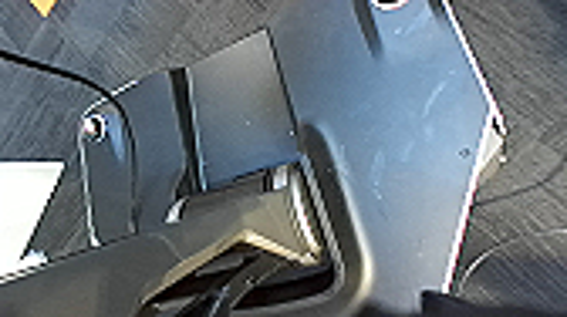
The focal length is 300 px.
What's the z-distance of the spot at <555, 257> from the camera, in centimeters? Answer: 51.8 centimeters
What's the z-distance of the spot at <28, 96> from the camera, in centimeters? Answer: 99.0 centimeters
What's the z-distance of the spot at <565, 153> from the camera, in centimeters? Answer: 51.3 centimeters
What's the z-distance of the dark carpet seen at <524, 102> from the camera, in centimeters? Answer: 53.1 centimeters
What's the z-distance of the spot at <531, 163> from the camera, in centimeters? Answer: 53.0 centimeters
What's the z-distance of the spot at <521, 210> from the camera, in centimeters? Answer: 53.6 centimeters
